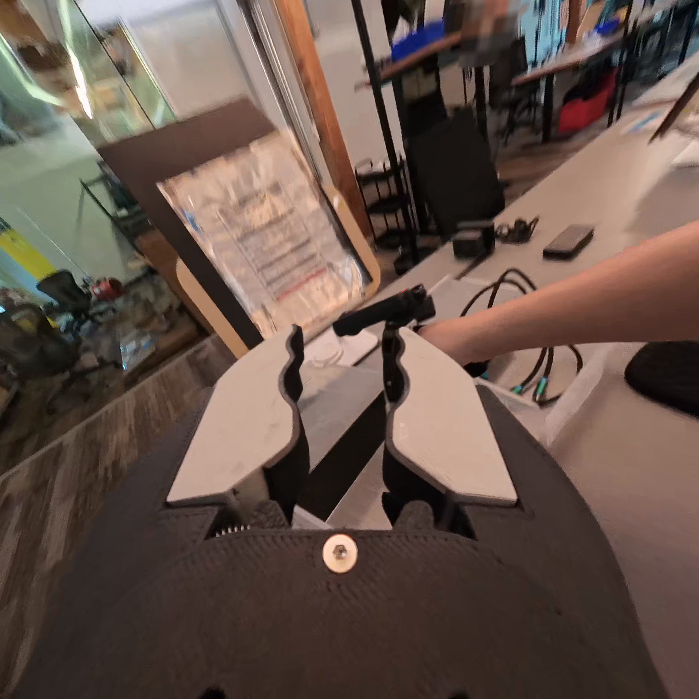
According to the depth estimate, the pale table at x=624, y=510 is 0.3 meters from the camera.
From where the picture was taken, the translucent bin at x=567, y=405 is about 0.4 meters away.
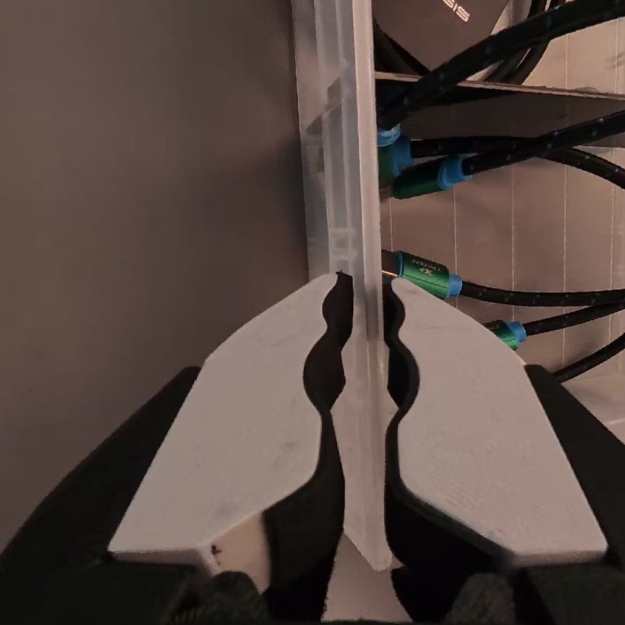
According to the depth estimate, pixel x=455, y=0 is 0.2 meters from the camera.
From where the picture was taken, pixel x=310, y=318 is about 0.1 meters away.
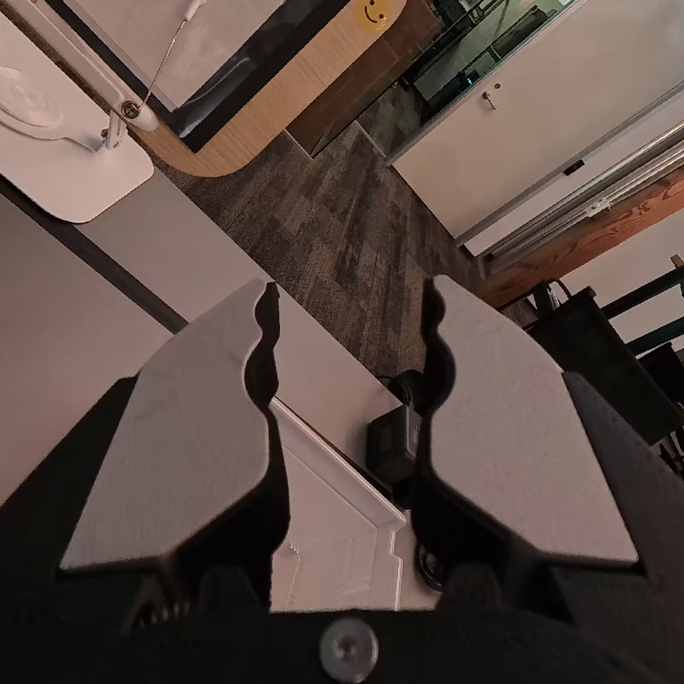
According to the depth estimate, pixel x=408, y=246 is 3.3 meters from the camera.
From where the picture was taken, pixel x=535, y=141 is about 3.7 meters away.
